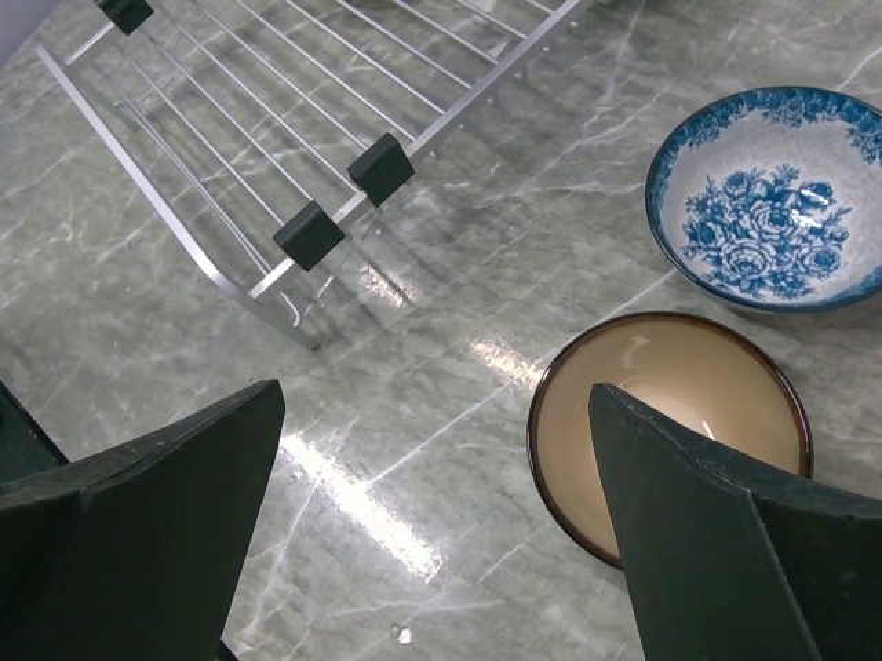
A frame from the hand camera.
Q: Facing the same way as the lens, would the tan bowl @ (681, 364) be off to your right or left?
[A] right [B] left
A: [A] right
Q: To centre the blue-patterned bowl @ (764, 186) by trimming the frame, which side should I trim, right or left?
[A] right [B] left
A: [B] left
